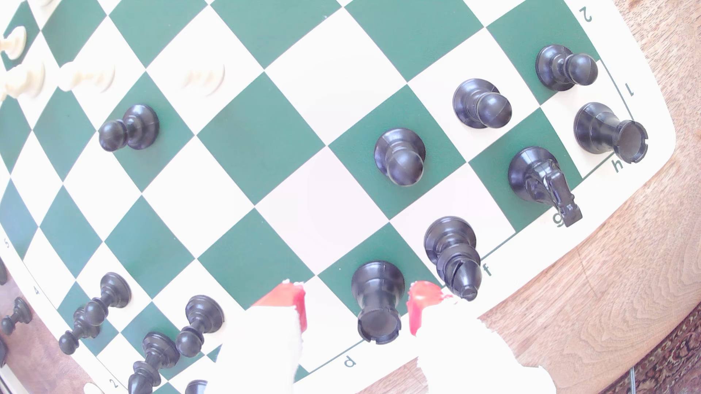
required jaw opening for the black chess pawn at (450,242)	1.5 centimetres
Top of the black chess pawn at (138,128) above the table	2.9 centimetres
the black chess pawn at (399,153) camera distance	13.6 centimetres
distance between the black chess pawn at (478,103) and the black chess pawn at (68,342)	21.0 centimetres
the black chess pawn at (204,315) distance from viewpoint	17.4 centimetres
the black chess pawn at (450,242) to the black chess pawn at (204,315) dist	10.5 centimetres
